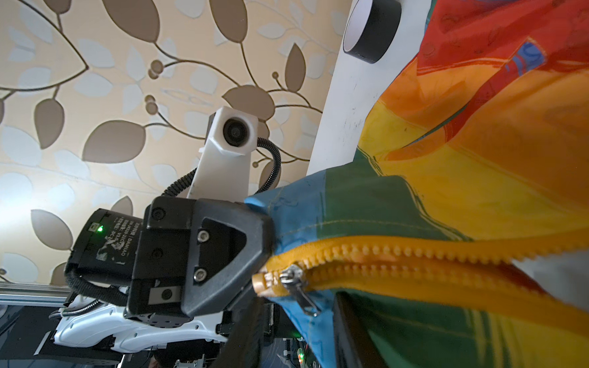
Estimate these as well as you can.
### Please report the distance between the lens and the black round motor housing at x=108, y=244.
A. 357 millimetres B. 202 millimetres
B

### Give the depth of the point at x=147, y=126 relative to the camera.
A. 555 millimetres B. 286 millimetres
A

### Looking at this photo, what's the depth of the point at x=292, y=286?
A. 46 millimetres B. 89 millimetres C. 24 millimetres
B

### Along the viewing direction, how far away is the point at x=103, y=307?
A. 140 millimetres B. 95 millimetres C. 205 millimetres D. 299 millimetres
D

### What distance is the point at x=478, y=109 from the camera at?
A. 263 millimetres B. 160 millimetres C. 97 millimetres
B

